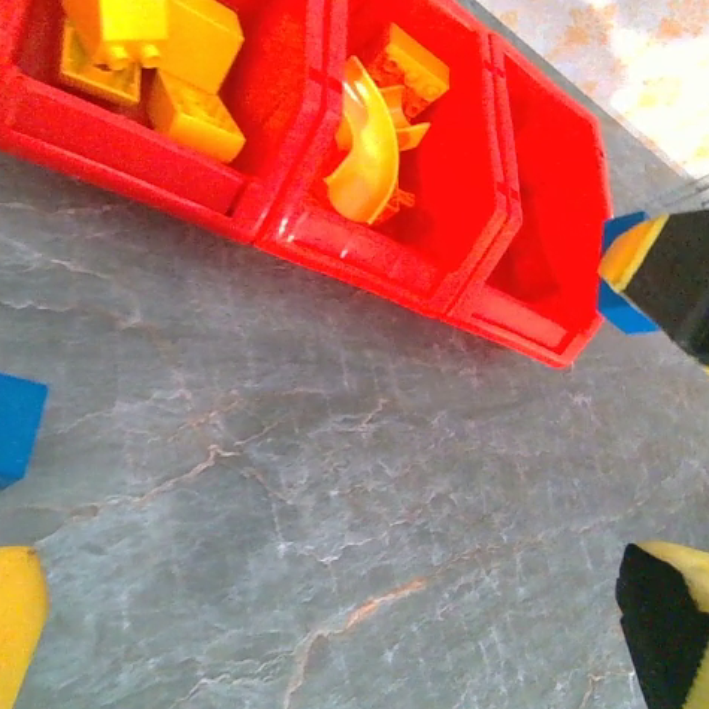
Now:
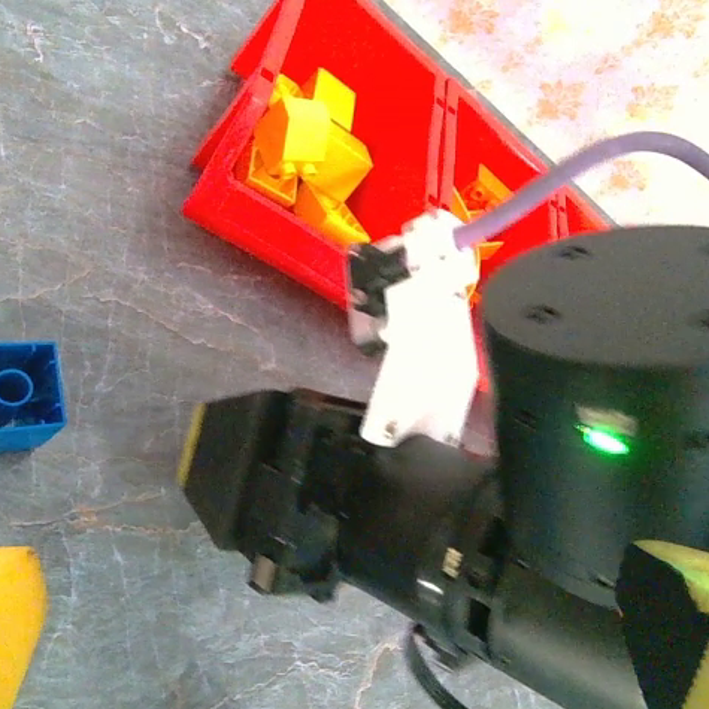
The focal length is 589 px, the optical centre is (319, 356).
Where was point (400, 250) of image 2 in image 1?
moved
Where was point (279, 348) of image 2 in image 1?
[145, 296]
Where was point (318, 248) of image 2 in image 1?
[167, 160]
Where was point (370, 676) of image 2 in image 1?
[301, 673]
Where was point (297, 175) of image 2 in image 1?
[135, 61]
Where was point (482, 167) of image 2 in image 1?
[395, 28]
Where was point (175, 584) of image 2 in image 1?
hidden
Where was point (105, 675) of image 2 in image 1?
out of view
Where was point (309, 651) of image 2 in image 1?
[218, 663]
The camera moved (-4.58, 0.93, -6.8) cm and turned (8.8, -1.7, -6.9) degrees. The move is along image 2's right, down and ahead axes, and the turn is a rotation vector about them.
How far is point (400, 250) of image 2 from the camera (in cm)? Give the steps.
Match in image 1: it moved, so can't triangulate
Depth by eye ~ 20.0 cm
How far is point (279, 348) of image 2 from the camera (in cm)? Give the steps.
Match in image 1: (145, 296)
Lens distortion: small
Without the rotation = (145, 296) rotated by (-8.8, 1.7, 6.9) degrees = (168, 367)
Shift in x = 168 - 279 = -111 px
Pixels from centre = 168 - 319 = -151 px
Depth = (focal length * move right - pixels from centre * move ahead) / shift = (589 * (-4.58) - (-151) * (-6.8)) / (-111) = (-2697.62 - 1026.8) / (-111) = -3724.42 / (-111) = 33.6 cm
